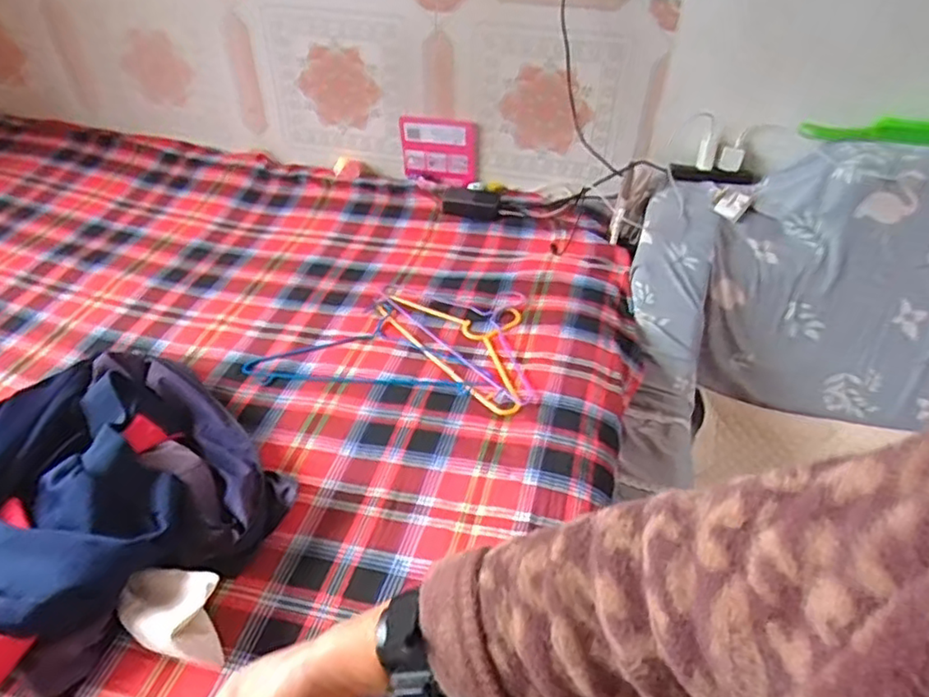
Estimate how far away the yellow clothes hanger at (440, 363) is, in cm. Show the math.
Endpoints: (386, 297), (521, 409)
Actual size ≈ 32.0 cm
Size in the image = sqrt((521 - 386)^2 + (409 - 297)^2) = 175 px
Focal length ≈ 640 px
Distance from the camera = focal length * actual size / size in the image = 640 * 32.0 / 175 = 117.0 cm
